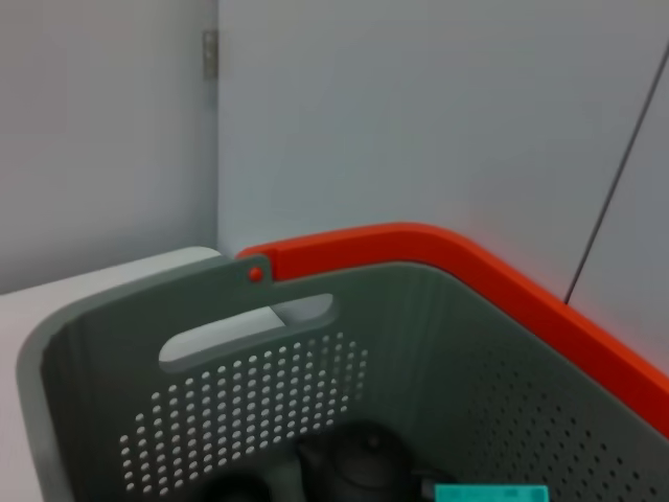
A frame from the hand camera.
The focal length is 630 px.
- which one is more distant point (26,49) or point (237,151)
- Point (237,151)
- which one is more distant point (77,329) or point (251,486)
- Point (251,486)
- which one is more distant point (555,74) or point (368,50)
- Point (368,50)
